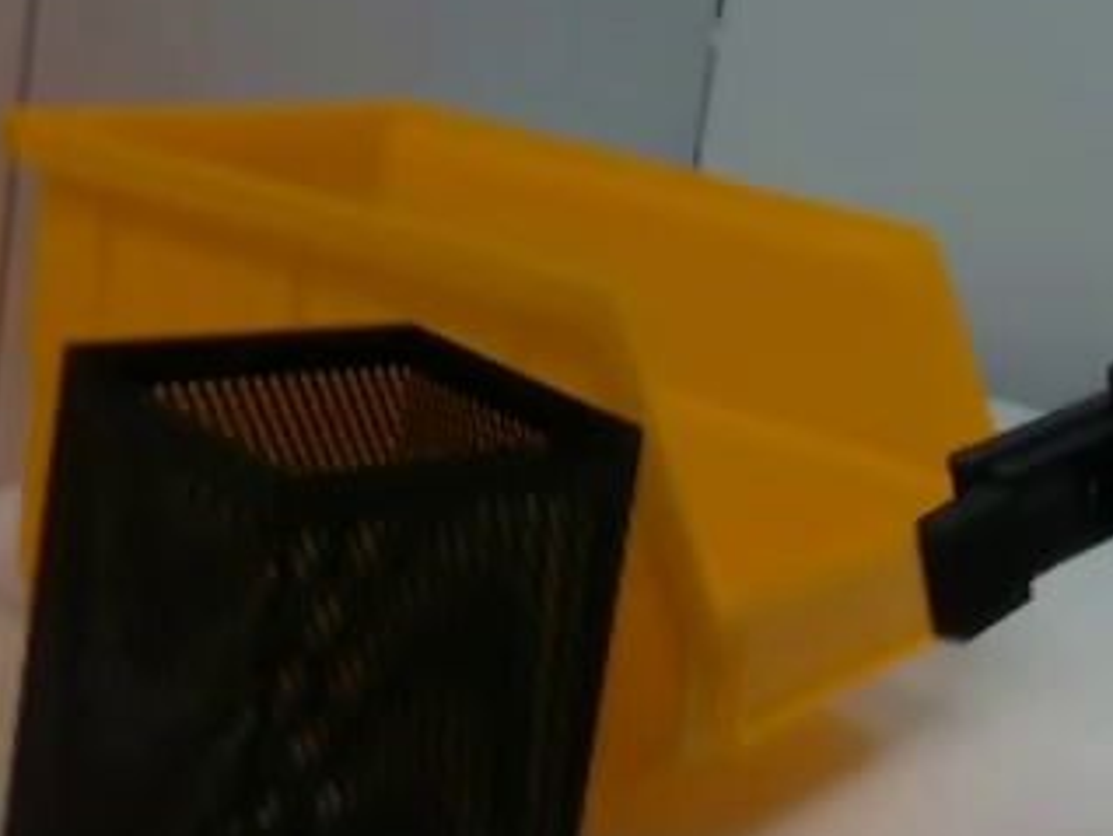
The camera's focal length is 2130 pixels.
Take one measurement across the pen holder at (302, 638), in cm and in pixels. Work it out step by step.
Physical size ≈ 9.5 cm
Edge pixels: (31, 626), (601, 693)
Apparent size = √((601 - 31)² + (693 - 626)²) = 574 px
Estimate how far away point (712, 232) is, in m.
0.557
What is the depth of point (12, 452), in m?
0.600
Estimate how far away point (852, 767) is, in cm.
50.0
